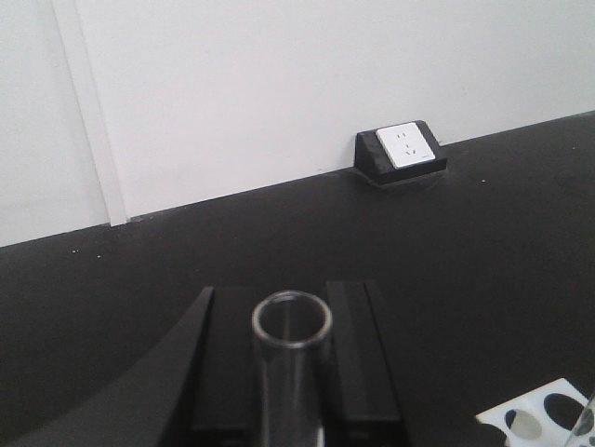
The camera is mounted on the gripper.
<question>Where along the depth axis is pixel (548, 371), counting from the camera, in meters?</question>
<answer>0.469 m</answer>
<question>Please compare pixel (147, 429) and pixel (489, 35) and say which is nearer to the camera.</question>
<answer>pixel (147, 429)</answer>
<question>Tell me how far into the scene pixel (590, 208) sits, measured from the camera. In meters, please.</question>
<answer>0.731 m</answer>
<question>Can you tell if pixel (529, 38) is closer to the camera than pixel (444, 429)? Yes or no?</question>
<answer>no</answer>
<question>I want to know how far pixel (142, 216) is from the camera. In meters, please.</question>
<answer>0.731 m</answer>
